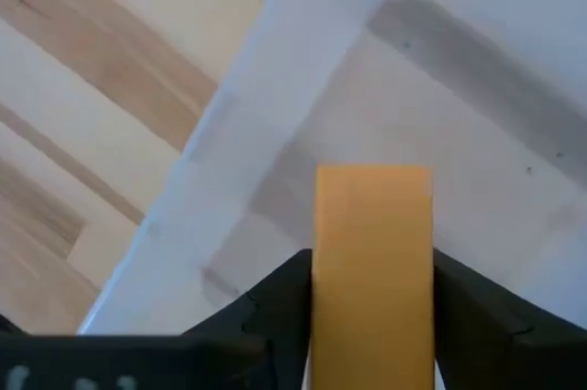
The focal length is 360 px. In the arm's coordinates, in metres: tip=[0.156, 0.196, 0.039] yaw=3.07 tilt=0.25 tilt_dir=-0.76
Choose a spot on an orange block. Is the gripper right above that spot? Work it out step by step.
Orange block: pixel (374, 267)
Going straight down, the gripper lands at: (366, 264)
Error right in the image ≈ 0.004 m
Error up in the image ≈ 0.007 m
Image right, in the arm's axes = (cos(yaw), sin(yaw)) = (cos(3.07), sin(3.07)) = (-0.997, 0.072)
Image up, in the arm's axes = (-sin(yaw), cos(yaw)) = (-0.072, -0.997)
Move = error right × image right + error up × image up = 0.004 × (-0.997, 0.072) + 0.007 × (-0.072, -0.997) = (-0.004, -0.007) m
New position = tip + move = (0.156, 0.196) + (-0.004, -0.007) = (0.152, 0.189) m
Length of the move = √((-0.004)² + (-0.007)²) = 0.008 m
Lined up (within 0.02 m)? 0.008 < 0.02, so yes
